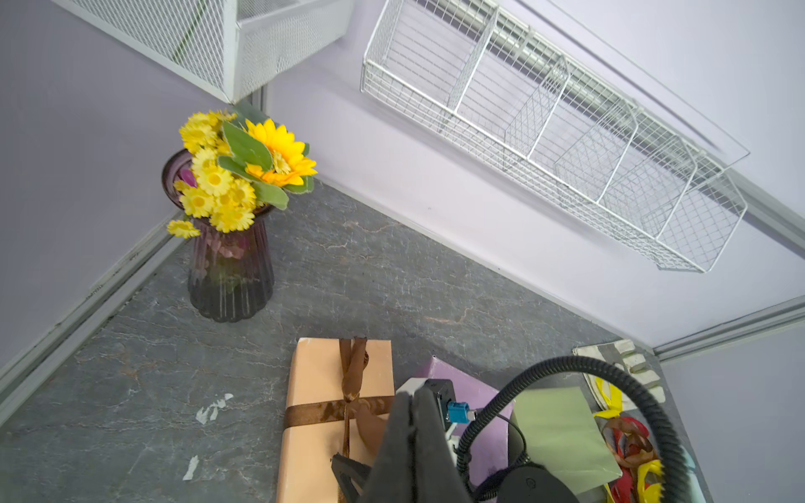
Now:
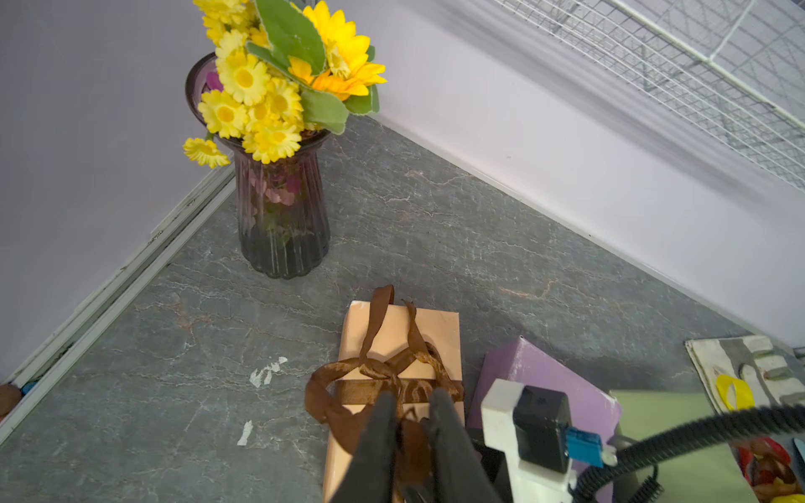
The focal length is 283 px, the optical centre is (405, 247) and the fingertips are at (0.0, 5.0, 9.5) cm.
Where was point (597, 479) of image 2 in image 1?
[469, 436]
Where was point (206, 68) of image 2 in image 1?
[177, 161]
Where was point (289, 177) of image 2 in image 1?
[241, 237]
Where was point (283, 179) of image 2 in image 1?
[235, 238]
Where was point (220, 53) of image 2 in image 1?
[196, 161]
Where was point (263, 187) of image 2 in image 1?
[218, 246]
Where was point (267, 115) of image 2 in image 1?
[230, 202]
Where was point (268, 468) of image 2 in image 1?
[214, 497]
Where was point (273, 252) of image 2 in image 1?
[222, 299]
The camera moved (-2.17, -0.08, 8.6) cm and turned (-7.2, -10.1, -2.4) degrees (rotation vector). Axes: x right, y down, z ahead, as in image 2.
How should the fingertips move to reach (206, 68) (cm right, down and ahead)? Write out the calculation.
In image 1: (177, 161)
Lens distortion: small
With the camera's turn undone = (177, 161) rotated by (7.2, 10.1, 2.4) degrees = (246, 125)
Disparity in y = 125 − 68 = 57 px
Pixels from centre = 125 − 247 = -122 px
Depth = (focal length × move down − pixels from centre × move ahead) / disparity = (283 × (-0.08) − (-122) × 8.6) / 57 = (-22.64 − (-1049.2)) / 57 = 1026.56 / 57 = 18.0 cm
Right of the camera ≈ -12.7 cm
Down from the camera ≈ -10.7 cm
Offset = (right, down, depth) − fingertips = (-12.7, -10.7, 18.0) − (0.0, 5.0, 9.5) = (-12.7, -15.7, 8.5) cm
Would closing now pinch that exact spot? no
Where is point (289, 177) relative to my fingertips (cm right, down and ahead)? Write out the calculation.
In image 1: (241, 237)
Lens distortion: small, but non-square pixels can throw off triangulation
Depth ≈ 23.2 cm
Right of the camera ≈ -9.5 cm
Down from the camera ≈ -5.4 cm
Offset = (right, down, depth) − fingertips = (-9.5, -5.4, 23.2) − (0.0, 5.0, 9.5) = (-9.5, -10.4, 13.7) cm
Would closing now pinch that exact spot? no
